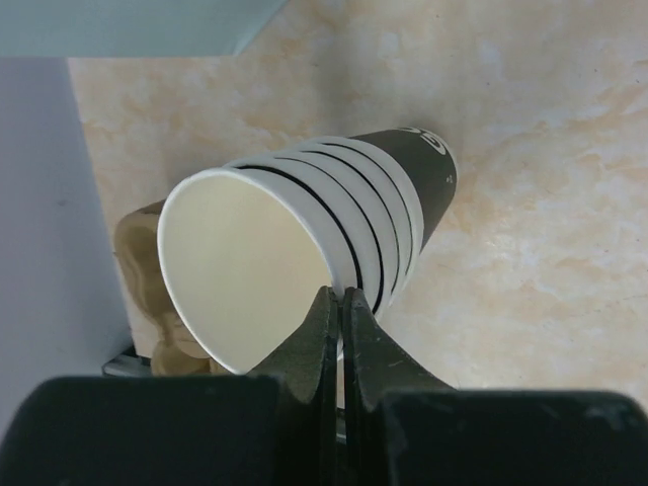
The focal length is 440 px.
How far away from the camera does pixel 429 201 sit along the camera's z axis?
0.222 metres

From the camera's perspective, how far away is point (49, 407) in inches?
1.29

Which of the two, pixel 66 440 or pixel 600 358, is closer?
pixel 66 440

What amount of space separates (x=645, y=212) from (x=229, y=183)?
252mm

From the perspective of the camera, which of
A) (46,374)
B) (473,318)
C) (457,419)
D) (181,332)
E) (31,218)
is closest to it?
(457,419)

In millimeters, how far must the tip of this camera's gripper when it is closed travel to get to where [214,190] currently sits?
66

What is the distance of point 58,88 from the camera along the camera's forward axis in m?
0.446

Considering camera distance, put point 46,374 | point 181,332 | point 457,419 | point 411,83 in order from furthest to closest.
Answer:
point 46,374, point 181,332, point 411,83, point 457,419

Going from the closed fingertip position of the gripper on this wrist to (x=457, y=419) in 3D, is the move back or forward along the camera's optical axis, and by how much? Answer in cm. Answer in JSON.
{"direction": "back", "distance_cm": 11.8}

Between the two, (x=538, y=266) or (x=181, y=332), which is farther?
(x=181, y=332)

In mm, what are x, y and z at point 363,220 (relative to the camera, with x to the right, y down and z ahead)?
(15, -8, 159)

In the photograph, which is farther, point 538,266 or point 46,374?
point 46,374

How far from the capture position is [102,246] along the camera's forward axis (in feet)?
1.743

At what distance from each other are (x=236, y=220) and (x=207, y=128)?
207 mm

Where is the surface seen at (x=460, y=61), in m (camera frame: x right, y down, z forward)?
(0.087, -0.115, 0.273)

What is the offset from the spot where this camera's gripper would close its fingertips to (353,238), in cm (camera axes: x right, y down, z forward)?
(0.4, -2.1, 0.2)

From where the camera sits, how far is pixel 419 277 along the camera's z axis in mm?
339

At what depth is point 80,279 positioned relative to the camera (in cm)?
51.3

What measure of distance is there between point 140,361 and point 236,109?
1.183ft

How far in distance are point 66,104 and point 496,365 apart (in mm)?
479

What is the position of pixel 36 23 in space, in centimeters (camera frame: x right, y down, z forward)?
(-11.9, -9.1, 18.6)

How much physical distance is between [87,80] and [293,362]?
1.365 feet

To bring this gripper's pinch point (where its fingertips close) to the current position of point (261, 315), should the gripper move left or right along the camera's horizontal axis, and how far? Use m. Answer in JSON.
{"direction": "left", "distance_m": 0.034}

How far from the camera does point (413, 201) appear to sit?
20.0 centimetres

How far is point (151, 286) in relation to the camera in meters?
0.361

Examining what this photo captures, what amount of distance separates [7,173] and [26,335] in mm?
166

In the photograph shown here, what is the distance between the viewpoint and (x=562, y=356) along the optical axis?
1.034ft
